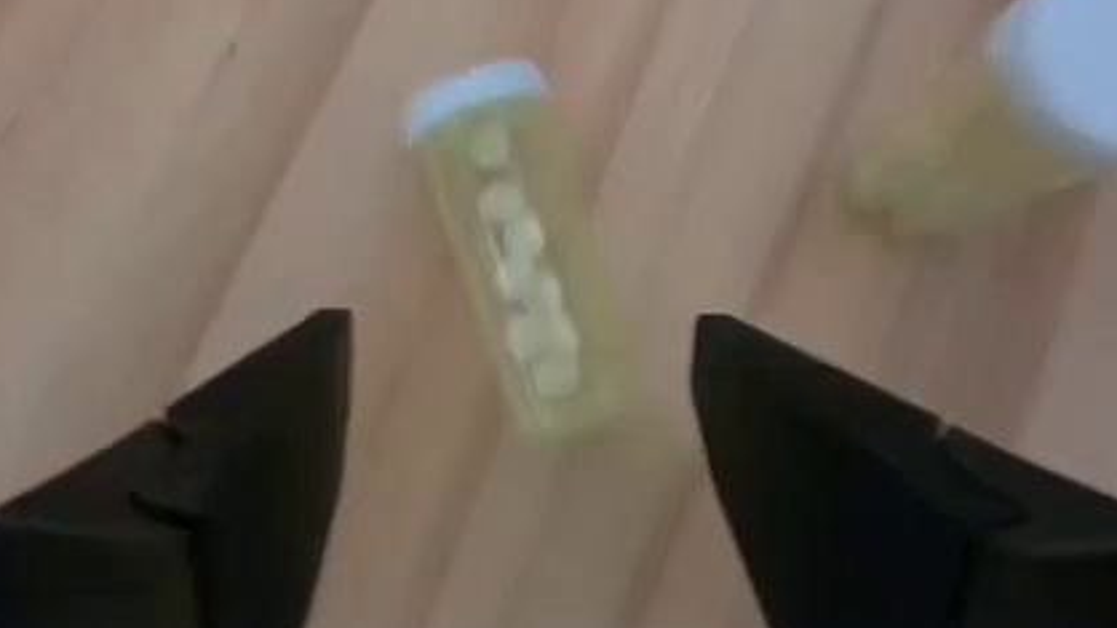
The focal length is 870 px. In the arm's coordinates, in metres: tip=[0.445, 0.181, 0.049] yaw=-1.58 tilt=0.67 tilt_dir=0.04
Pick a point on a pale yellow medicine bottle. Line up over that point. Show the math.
Pale yellow medicine bottle: pixel (525, 268)
Where the gripper would land: (528, 402)
Gap right in the image ~ 0.000 m
Gap up in the image ~ 0.024 m
Image right, in the arm's axes = (cos(yaw), sin(yaw)) = (cos(-1.58), sin(-1.58)) = (-0.009, -1.000)
Image up, in the arm's axes = (-sin(yaw), cos(yaw)) = (1.000, -0.009)
Move = gap right * image right + gap up * image up = 0.000 * (-0.009, -1.000) + 0.024 * (1.000, -0.009) = (0.024, 0.000) m
New position = tip + move = (0.445, 0.181) + (0.024, 0.000) = (0.469, 0.181) m
Distance to move = sqrt(0.024**2 + 0.000**2) = 0.024 m
Lined up before the move (within 0.02 m)? 0.024 >= 0.02, so no
